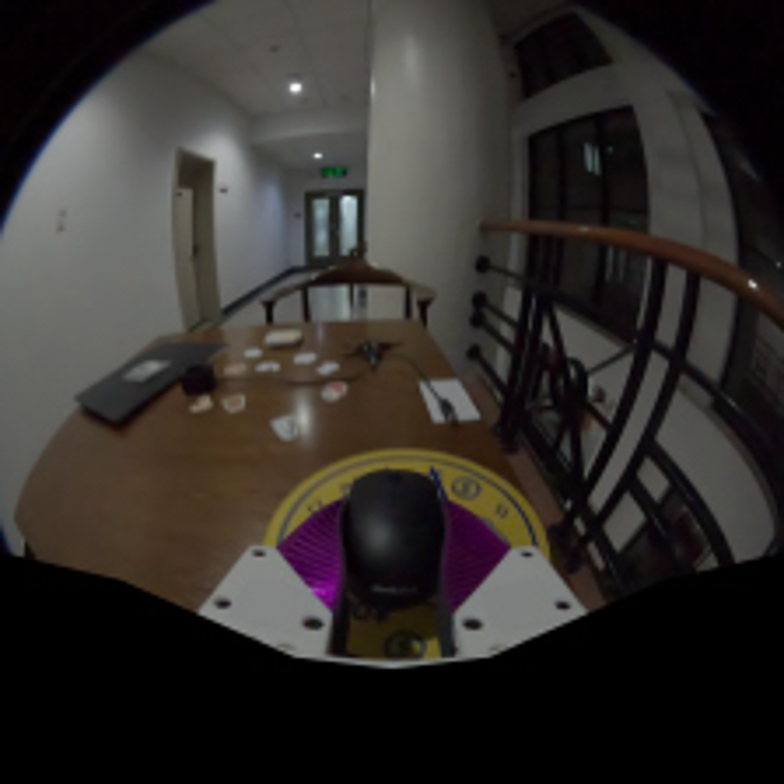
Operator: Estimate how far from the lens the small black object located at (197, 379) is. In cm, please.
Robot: 38.7
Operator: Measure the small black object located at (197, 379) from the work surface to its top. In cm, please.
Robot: 3.1
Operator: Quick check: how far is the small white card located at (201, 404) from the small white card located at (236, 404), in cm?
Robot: 6.0
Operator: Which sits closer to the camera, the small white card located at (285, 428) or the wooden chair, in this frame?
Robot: small white card
